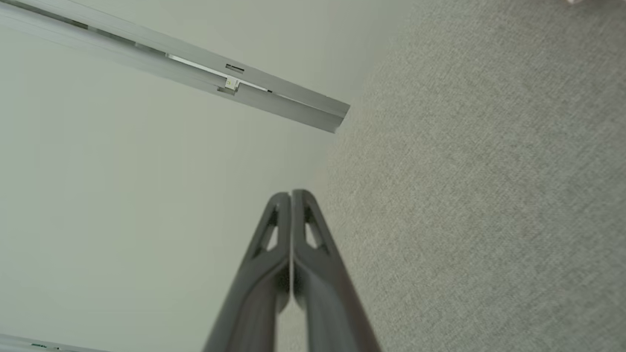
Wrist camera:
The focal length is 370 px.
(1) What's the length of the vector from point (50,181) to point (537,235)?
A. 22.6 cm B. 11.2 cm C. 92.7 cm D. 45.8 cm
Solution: C.
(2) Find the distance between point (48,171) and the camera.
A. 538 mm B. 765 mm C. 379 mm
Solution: B.
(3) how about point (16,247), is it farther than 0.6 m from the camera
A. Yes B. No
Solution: A.
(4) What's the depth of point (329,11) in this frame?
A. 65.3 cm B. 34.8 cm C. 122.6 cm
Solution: A.
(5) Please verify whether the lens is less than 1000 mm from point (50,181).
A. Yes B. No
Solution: A.
